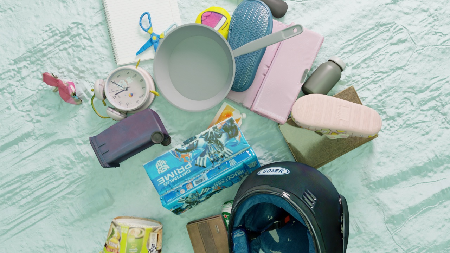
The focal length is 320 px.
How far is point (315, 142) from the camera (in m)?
0.785
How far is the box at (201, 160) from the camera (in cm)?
75.2
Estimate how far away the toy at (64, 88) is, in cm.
77.0
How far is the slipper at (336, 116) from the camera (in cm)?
74.3
